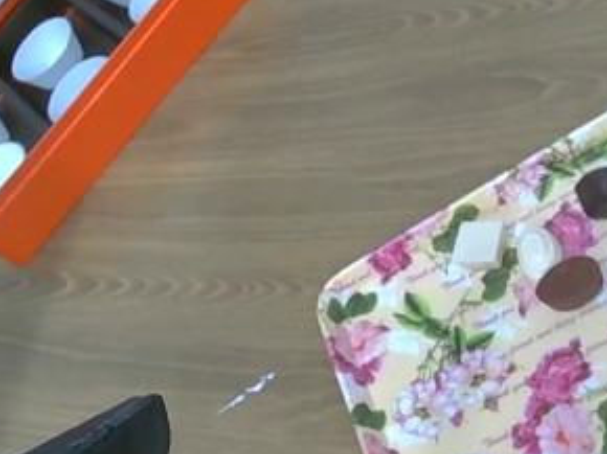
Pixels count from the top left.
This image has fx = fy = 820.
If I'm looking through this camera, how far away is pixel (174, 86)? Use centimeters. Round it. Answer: 73 cm
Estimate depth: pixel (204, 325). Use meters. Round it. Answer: 0.58 m
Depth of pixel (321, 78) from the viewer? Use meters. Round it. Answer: 0.64 m
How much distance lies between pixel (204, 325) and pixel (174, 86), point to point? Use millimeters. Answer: 237 mm
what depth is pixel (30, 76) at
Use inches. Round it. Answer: 31 in
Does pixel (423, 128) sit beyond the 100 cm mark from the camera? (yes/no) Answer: No
